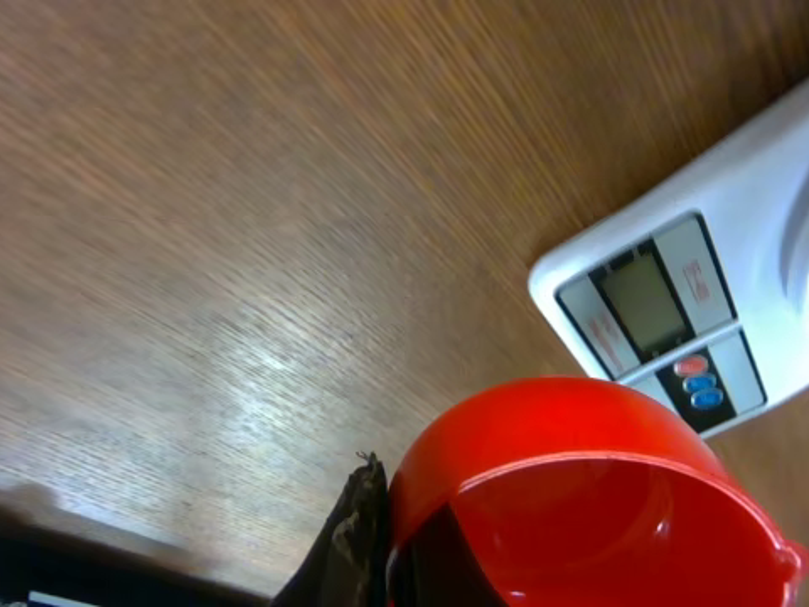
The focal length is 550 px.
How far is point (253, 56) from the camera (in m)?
0.144
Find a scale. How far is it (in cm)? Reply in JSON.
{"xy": [683, 295], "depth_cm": 20.9}
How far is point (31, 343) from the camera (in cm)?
17.7
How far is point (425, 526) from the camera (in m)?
0.071
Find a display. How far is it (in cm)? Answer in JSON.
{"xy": [634, 285], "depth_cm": 20.2}
